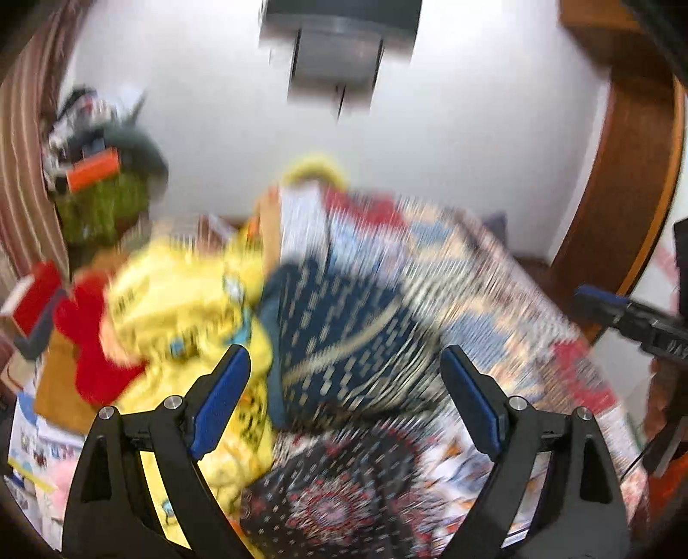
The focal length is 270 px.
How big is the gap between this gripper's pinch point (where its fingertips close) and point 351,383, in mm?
169

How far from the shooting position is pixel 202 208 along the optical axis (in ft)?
4.353

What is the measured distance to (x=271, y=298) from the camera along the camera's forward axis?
43.4cm

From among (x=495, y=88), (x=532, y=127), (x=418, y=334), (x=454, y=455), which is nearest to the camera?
(x=454, y=455)

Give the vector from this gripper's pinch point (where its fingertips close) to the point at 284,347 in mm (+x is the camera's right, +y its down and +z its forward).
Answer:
(-74, 51, 180)

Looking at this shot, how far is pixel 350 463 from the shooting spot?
0.255m

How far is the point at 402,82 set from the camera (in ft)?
3.443

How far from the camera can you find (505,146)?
129.1cm

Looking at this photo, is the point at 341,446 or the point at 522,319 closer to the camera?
the point at 341,446

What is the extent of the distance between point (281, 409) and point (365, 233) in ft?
1.459

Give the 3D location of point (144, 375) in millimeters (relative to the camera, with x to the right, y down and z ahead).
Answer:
(-283, 138, 275)

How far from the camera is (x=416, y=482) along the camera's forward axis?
0.226 metres

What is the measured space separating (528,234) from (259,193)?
199.6 cm

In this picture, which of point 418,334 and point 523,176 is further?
point 523,176

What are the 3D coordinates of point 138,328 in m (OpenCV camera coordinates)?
(-0.296, 0.073, 0.288)

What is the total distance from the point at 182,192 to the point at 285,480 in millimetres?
1503

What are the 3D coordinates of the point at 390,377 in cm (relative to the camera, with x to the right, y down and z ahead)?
(5.6, 12.1, 29.8)

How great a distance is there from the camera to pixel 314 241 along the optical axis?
0.535 m

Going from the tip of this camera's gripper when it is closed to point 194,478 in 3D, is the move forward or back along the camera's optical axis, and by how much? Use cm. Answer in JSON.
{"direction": "back", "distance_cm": 8.6}

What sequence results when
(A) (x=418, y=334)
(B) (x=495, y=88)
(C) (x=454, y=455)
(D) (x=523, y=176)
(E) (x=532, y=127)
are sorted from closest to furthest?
(C) (x=454, y=455) < (A) (x=418, y=334) < (B) (x=495, y=88) < (E) (x=532, y=127) < (D) (x=523, y=176)

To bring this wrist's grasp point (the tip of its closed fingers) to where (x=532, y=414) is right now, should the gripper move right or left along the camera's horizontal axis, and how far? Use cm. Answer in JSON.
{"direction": "right", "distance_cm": 6.4}

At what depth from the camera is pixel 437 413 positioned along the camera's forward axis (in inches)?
11.96

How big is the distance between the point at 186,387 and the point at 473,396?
30.7 centimetres

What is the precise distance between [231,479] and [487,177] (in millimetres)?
1819

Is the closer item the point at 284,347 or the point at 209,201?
the point at 284,347

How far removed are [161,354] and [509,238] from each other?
214.5cm

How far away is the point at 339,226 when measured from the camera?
22.97 inches
